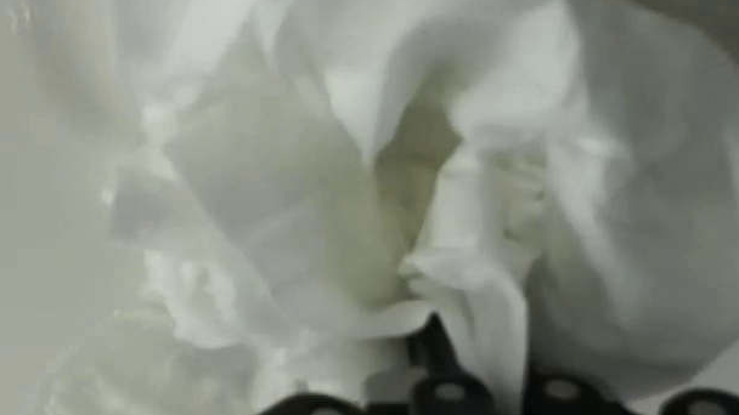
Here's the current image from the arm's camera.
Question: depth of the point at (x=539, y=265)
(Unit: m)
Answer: 0.141 m

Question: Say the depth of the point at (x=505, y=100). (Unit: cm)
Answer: 14.1 cm

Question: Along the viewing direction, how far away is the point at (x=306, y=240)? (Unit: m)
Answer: 0.141 m

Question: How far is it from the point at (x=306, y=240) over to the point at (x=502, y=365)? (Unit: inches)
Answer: 1.4 in

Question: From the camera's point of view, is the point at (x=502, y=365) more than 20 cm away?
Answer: no

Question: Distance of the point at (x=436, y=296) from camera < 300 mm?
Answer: yes

